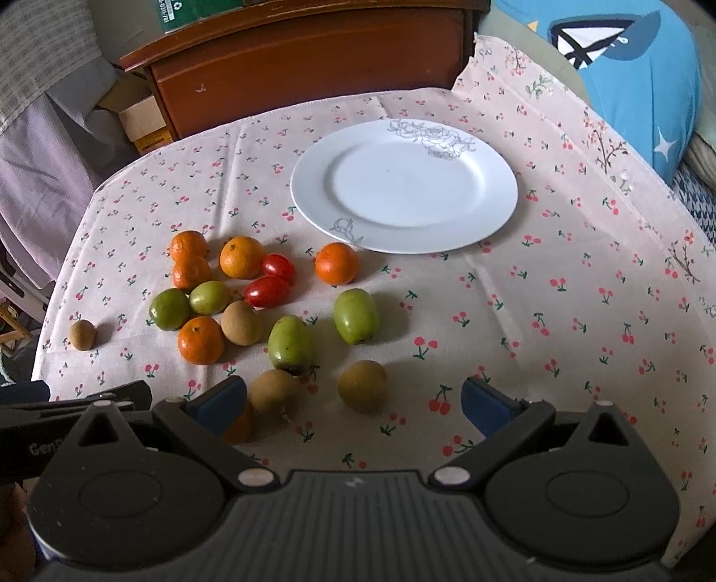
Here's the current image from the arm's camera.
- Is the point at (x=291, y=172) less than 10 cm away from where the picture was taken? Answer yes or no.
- no
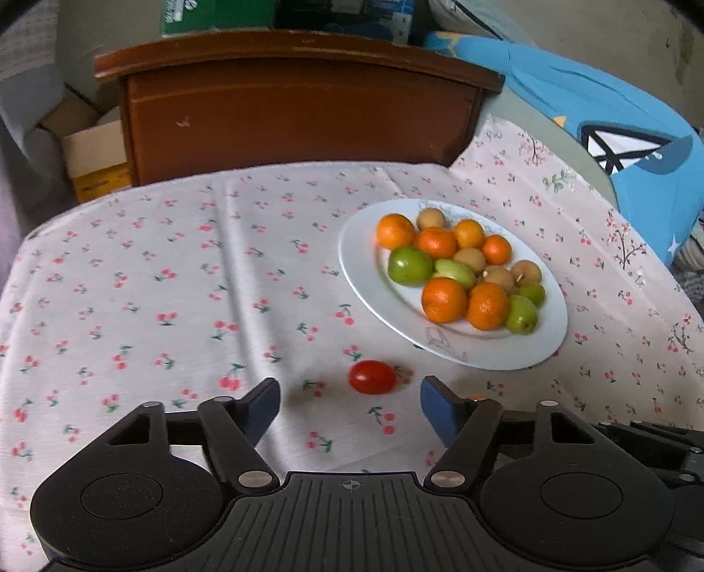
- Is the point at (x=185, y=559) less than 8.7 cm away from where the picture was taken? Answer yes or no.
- yes
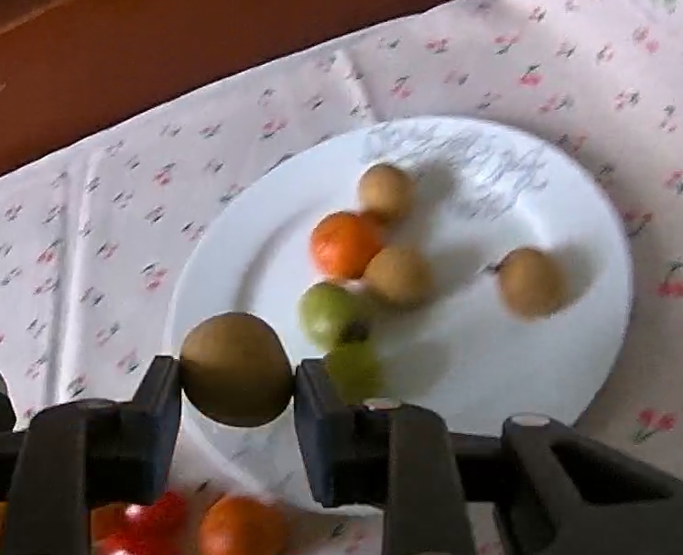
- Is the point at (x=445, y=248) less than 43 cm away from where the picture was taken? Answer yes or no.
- yes
